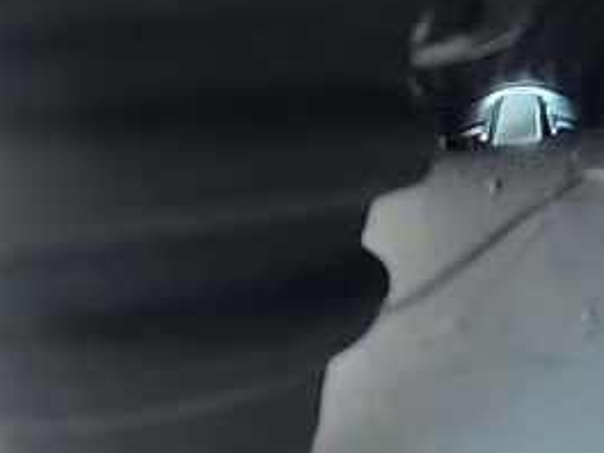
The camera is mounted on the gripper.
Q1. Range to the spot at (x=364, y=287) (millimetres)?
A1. 63 mm

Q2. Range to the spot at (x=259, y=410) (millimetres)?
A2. 60 mm

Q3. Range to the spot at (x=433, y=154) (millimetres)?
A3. 64 mm

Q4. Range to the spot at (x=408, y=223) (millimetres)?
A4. 83 mm

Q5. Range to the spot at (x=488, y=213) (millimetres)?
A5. 82 mm

